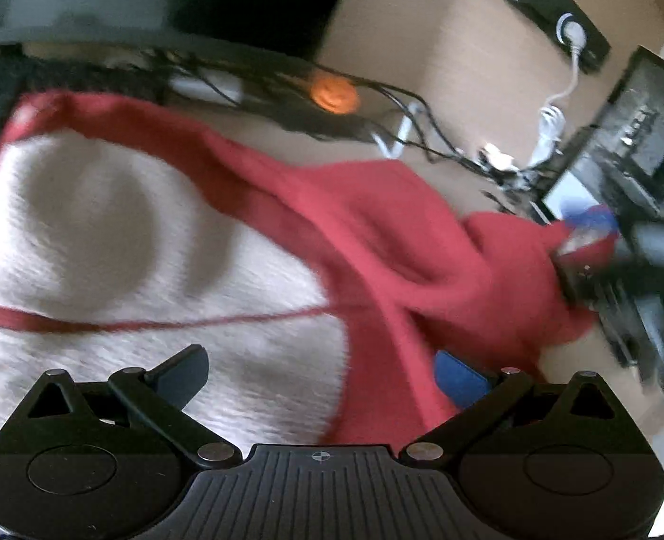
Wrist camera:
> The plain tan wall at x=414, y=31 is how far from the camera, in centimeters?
40.4 centimeters
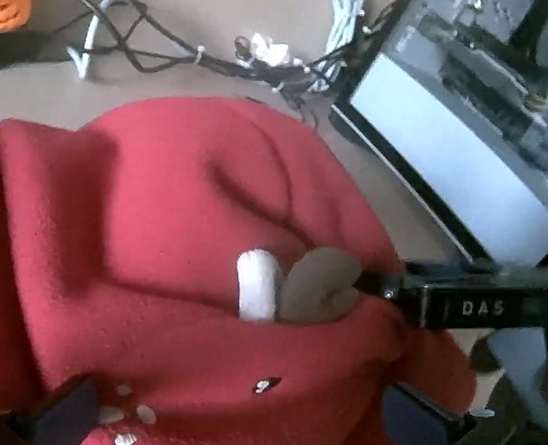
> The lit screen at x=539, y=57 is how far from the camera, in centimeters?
44.7 centimeters
